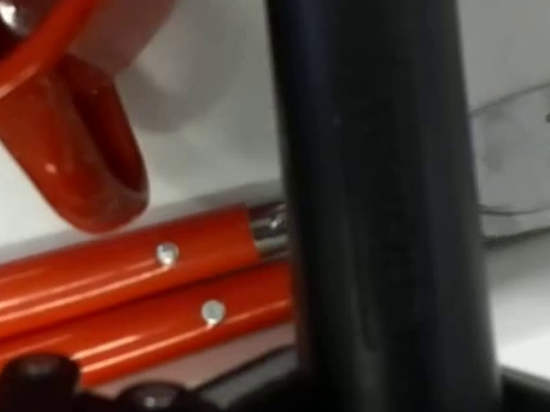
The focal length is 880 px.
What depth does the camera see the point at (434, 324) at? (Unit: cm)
Estimated at 12.8 cm.
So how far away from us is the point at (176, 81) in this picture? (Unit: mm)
It's roughly 209 mm from the lens.
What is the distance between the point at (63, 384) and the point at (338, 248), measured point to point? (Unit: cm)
Close to 4.4 cm.
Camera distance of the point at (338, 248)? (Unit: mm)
Somewhere near 130 mm.
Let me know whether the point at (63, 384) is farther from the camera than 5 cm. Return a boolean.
true
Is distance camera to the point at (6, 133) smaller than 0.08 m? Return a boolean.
false
